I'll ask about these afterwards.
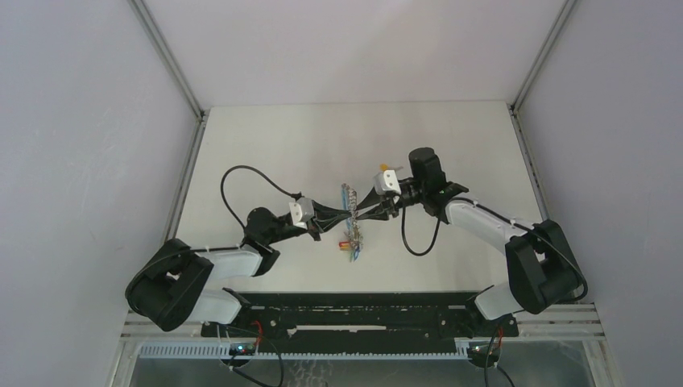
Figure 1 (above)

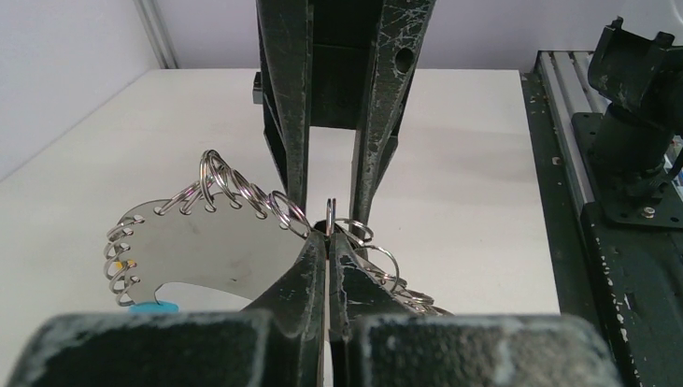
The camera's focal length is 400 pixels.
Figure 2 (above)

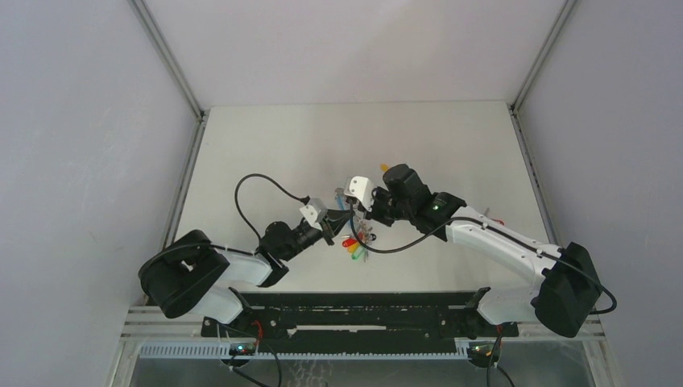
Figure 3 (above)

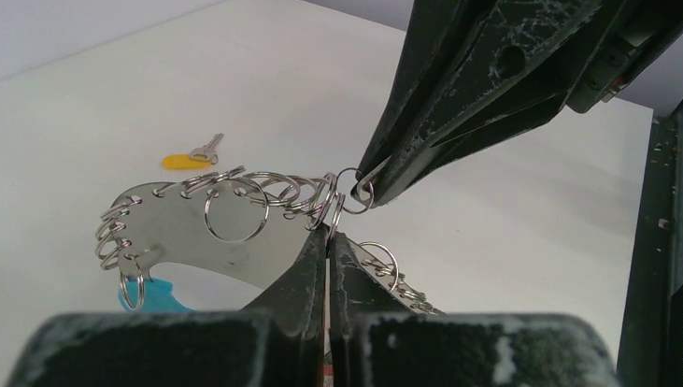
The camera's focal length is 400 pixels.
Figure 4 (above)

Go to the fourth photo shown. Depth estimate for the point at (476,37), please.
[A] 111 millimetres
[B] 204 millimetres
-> A
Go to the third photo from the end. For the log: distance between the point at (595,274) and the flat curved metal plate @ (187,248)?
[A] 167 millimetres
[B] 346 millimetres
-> B
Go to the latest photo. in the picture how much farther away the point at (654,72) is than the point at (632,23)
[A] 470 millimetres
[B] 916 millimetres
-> A
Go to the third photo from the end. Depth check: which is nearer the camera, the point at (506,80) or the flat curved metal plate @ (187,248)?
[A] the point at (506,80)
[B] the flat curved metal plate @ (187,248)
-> B
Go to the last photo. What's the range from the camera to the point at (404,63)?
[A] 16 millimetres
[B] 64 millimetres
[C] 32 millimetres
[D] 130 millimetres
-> D
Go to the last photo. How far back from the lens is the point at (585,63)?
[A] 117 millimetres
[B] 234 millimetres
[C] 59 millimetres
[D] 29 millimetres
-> A
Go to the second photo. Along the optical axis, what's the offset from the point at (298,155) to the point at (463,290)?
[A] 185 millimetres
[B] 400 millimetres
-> A
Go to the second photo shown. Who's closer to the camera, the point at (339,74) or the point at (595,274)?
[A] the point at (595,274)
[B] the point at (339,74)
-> B
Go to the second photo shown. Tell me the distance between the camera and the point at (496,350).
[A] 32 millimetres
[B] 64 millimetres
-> A
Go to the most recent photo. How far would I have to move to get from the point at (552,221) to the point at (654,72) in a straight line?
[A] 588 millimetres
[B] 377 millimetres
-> B
